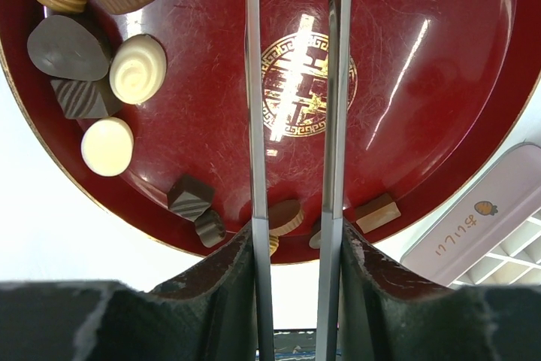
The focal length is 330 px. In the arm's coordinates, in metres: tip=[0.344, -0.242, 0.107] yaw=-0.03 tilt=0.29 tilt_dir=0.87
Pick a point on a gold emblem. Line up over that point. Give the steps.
Gold emblem: at (296, 56)
Going straight down, the gripper lands at: (274, 127)
Gap right in the image: about 0.016 m
Gap up in the image: about 0.047 m
Image right, in the arm's axes = (cos(yaw), sin(yaw)) = (cos(-0.03), sin(-0.03)) = (1.000, -0.030)
Image up, in the arm's axes = (-sin(yaw), cos(yaw)) = (0.030, 1.000)
Move = gap right * image right + gap up * image up = 0.016 * (1.000, -0.030) + 0.047 * (0.030, 1.000) = (0.017, 0.047) m
Goal = tip + move = (0.344, -0.242) + (0.017, 0.047) = (0.361, -0.195) m
Distance to move = sqrt(0.017^2 + 0.047^2) = 0.050 m
Lined up to begin with (within 0.02 m)? 0.050 >= 0.02, so no
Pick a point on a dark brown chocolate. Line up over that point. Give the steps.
Dark brown chocolate: at (88, 101)
Going straight down, the gripper lands at: (274, 127)
Gap right in the image: about -0.100 m
Gap up in the image: about 0.035 m
Image right, in the arm's axes = (cos(yaw), sin(yaw)) = (cos(-0.03), sin(-0.03)) = (1.000, -0.030)
Image up, in the arm's axes = (-sin(yaw), cos(yaw)) = (0.030, 1.000)
Move = gap right * image right + gap up * image up = -0.100 * (1.000, -0.030) + 0.035 * (0.030, 1.000) = (-0.099, 0.038) m
Goal = tip + move = (0.344, -0.242) + (-0.099, 0.038) = (0.245, -0.204) m
Distance to move = sqrt((-0.099)^2 + 0.038^2) = 0.106 m
Lined up to begin with (within 0.02 m)? 0.106 >= 0.02, so no
